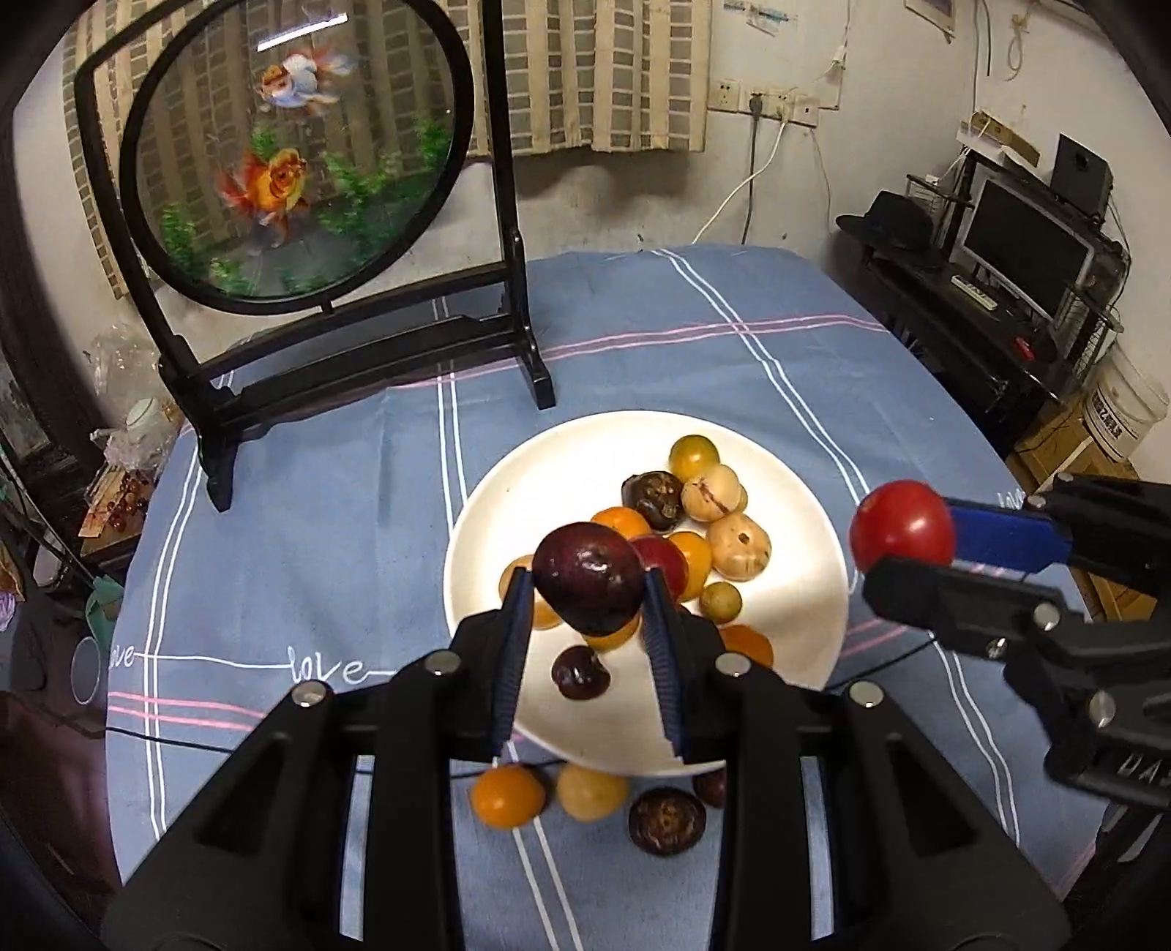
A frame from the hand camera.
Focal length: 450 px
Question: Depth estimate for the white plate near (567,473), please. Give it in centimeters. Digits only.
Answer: 32.8

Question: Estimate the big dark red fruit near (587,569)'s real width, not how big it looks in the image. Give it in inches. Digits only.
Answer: 1.0

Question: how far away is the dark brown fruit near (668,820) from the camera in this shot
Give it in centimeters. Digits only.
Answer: 17.5

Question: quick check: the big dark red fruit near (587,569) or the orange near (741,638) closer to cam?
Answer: big dark red fruit

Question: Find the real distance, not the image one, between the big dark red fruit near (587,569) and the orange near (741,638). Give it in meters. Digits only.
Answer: 0.149

